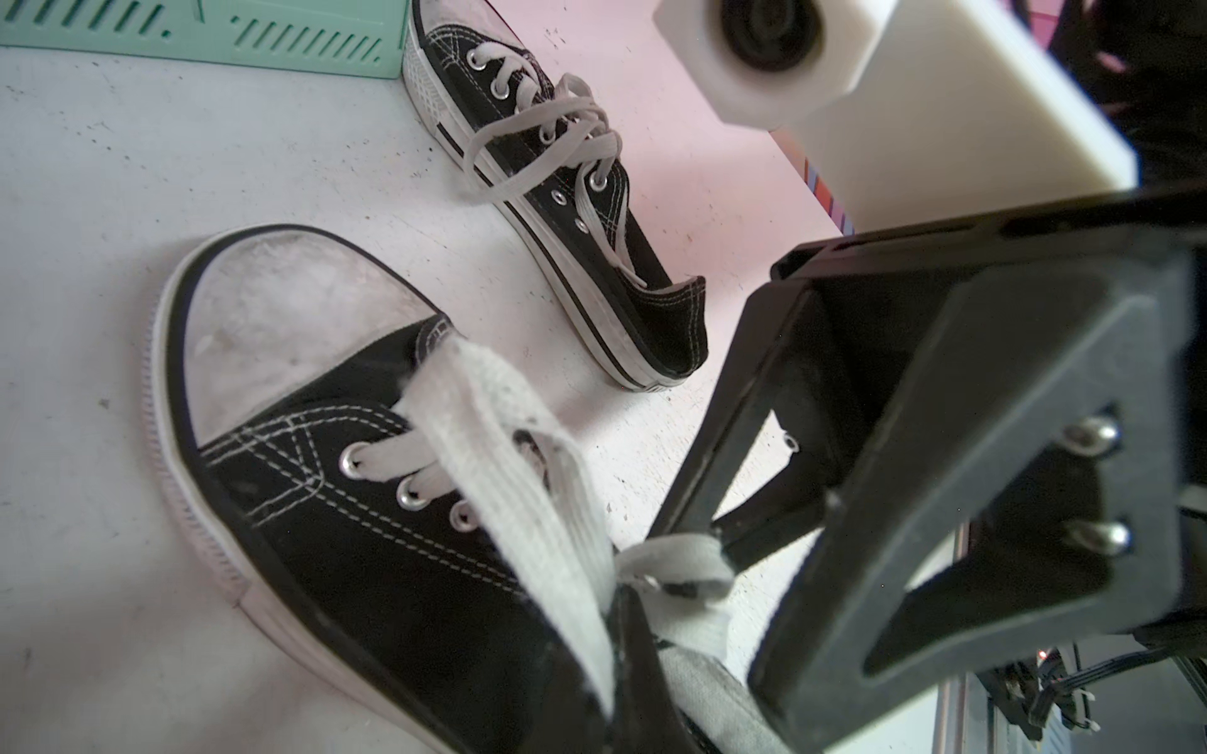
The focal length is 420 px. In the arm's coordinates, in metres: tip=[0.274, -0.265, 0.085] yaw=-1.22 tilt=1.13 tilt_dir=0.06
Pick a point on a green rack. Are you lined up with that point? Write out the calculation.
Green rack: pixel (262, 40)
Spot straight below the gripper: (500, 628)
Error right in the picture ~ -0.140 m
Error up in the picture ~ 0.197 m
Picture right, in the arm's axes = (cos(yaw), sin(yaw)) = (cos(-1.22), sin(-1.22)) = (0.344, -0.939)
Picture up, in the arm's axes = (-sin(yaw), cos(yaw)) = (0.939, 0.344)
Move = error right * picture right + error up * picture up = -0.140 * (0.344, -0.939) + 0.197 * (0.939, 0.344) = (0.137, 0.199) m
New position = tip + move = (0.274, -0.265) + (0.137, 0.199) = (0.411, -0.066) m
Distance to move = sqrt(0.137**2 + 0.199**2) = 0.242 m
Lined up (within 0.02 m)? 0.242 >= 0.02, so no
